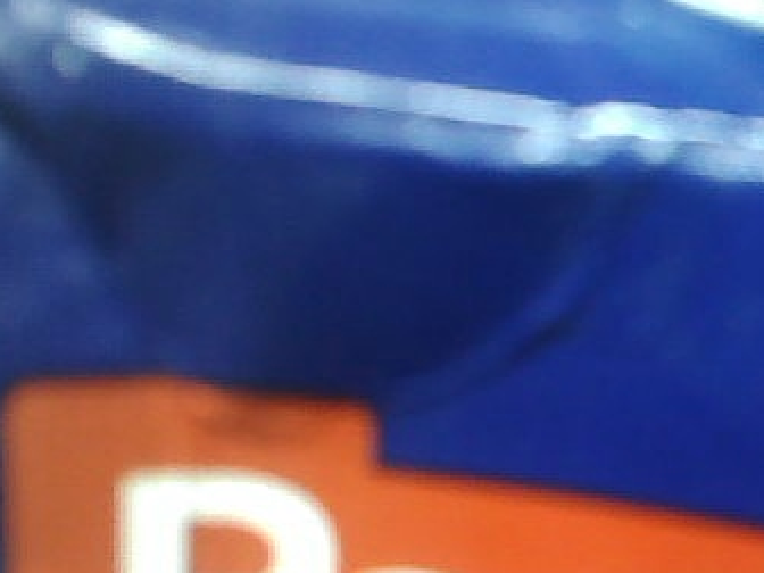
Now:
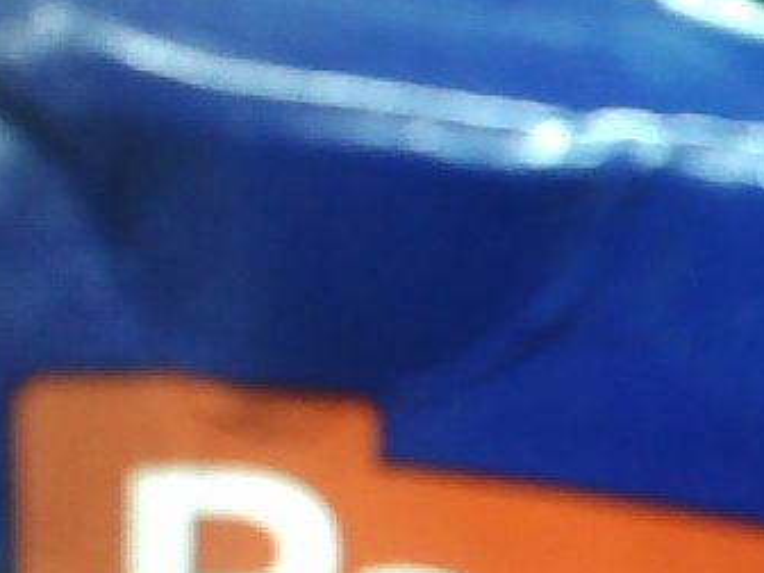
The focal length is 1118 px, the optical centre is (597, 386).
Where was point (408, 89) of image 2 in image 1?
moved
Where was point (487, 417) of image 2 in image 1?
moved
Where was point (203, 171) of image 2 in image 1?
moved
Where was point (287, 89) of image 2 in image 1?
moved
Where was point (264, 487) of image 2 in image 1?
moved
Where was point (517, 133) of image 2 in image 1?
moved
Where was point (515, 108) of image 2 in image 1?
moved
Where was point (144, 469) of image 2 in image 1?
moved
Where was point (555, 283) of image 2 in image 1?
moved
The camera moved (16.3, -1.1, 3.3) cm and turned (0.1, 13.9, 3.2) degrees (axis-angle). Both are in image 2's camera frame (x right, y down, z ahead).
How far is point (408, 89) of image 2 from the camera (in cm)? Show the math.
Same point in image 1: it moved, so can't triangulate
Depth ≈ 3.1 cm
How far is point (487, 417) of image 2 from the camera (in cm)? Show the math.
Same point in image 1: it moved, so can't triangulate
Depth ≈ 3.3 cm
